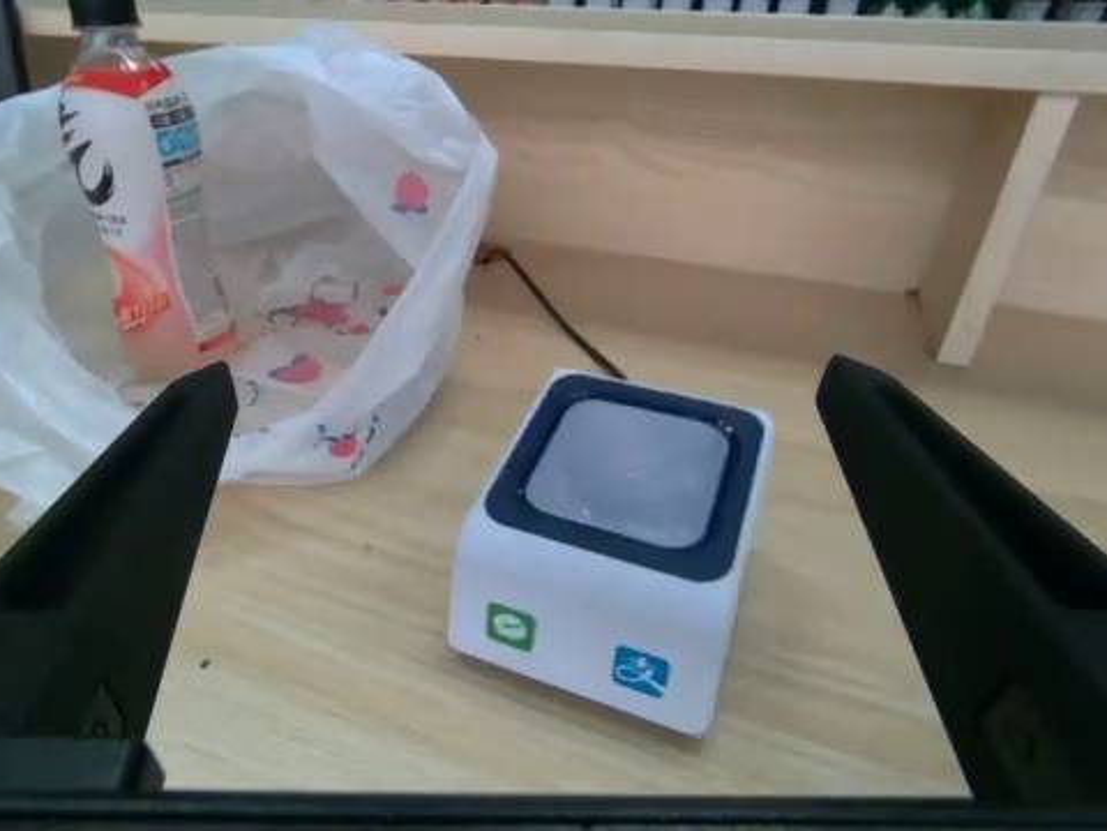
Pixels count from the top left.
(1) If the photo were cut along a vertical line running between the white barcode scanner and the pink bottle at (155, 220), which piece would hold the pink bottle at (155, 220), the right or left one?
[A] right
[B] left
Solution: [B]
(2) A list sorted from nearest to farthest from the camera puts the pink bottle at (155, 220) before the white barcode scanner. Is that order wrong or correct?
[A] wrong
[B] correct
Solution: [A]
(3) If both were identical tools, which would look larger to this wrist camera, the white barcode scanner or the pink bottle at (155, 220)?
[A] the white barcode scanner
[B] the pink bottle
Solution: [A]
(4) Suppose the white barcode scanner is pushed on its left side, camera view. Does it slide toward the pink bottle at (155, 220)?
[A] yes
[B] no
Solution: [B]
